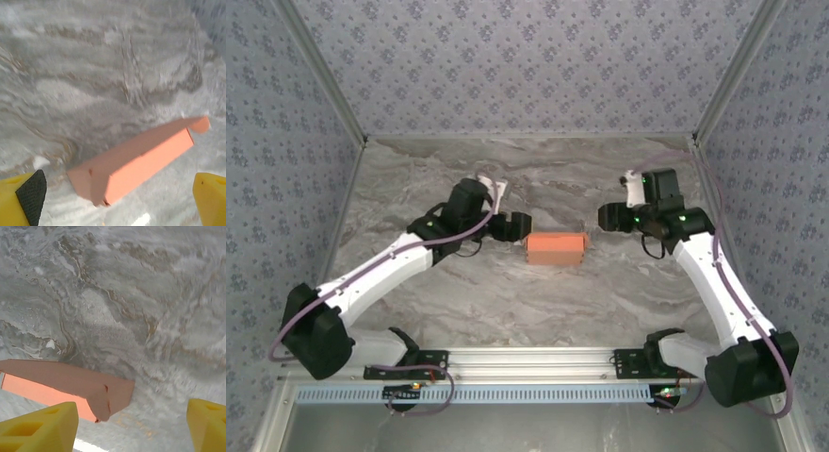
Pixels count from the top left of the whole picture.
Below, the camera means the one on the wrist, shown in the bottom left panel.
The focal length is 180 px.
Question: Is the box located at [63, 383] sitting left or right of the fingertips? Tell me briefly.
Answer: Going by the photo, left.

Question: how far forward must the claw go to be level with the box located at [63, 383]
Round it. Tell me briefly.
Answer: 8 centimeters forward.

